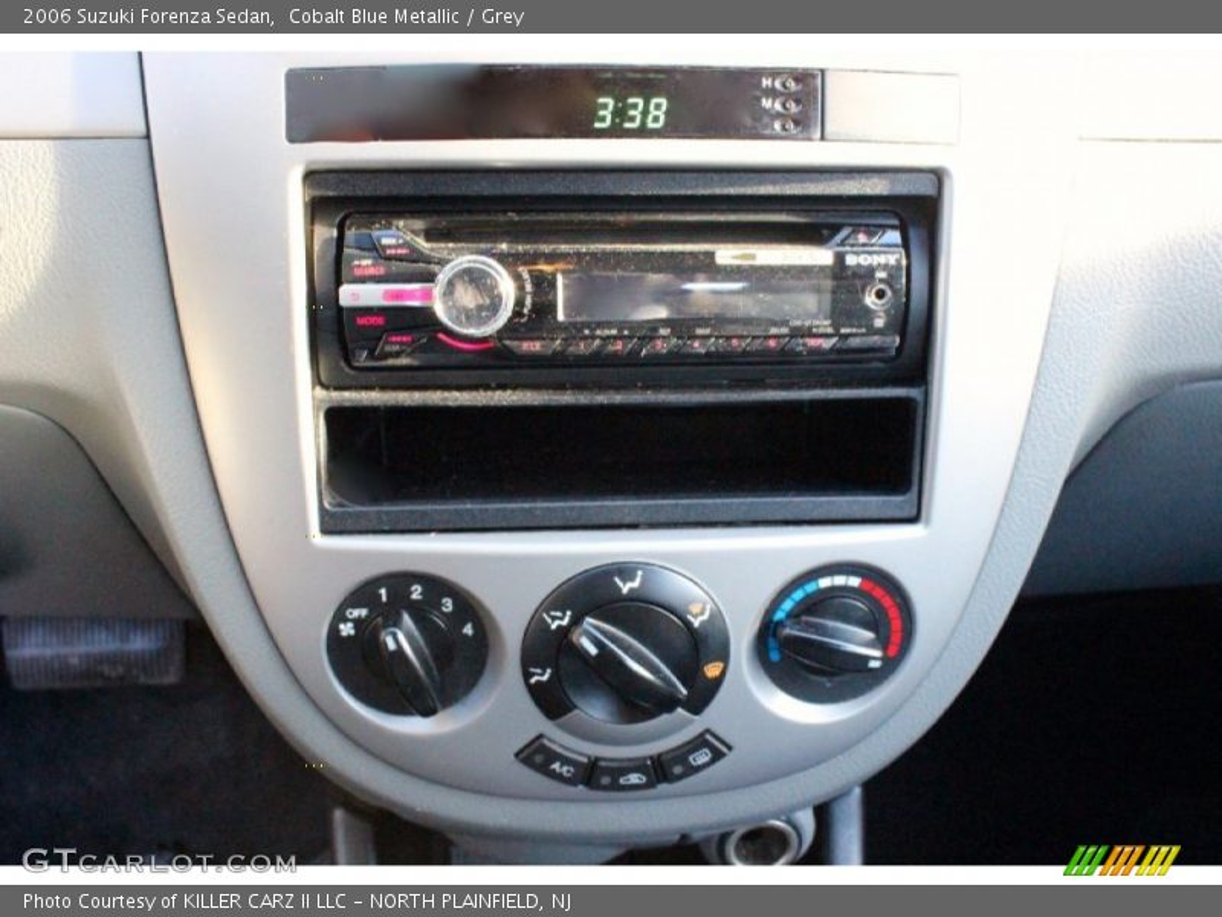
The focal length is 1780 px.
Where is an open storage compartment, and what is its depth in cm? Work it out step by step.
Position in the image: (623, 462)
Edges: (326, 471), (917, 453)
Size in pixels = √((917 - 326)² + (471 - 453)²) = 591 px
Actual size ≈ 18.8 cm
Distance = focal length × actual size / size in pixels = 1780 × 18.8 / 591 = 56.6 cm
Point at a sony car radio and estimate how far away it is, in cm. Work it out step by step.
Position in the image: (613, 278)
Edges: (315, 278), (924, 278)
Size in pixels = 924 - 315 = 609 px
Actual size ≈ 17.9 cm
Distance = focal length × actual size / size in pixels = 1780 × 17.9 / 609 = 52.3 cm
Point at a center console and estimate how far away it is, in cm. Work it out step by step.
Position in the image: (599, 419)
Edges: (184, 321), (996, 511)
Size in pixels = √((996 - 184)² + (511 - 321)²) = 834 px
Actual size ≈ 25.2 cm
Distance = focal length × actual size / size in pixels = 1780 × 25.2 / 834 = 53.8 cm
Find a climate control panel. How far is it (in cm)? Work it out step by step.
Position in the image: (623, 664)
Edges: (330, 668), (903, 659)
Size in pixels = √((903 - 330)² + (668 - 659)²) = 573 px
Actual size ≈ 17.7 cm
Distance = focal length × actual size / size in pixels = 1780 × 17.7 / 573 = 55.0 cm
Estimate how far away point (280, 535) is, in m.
0.539
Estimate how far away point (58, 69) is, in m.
0.514
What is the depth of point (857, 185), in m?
0.521
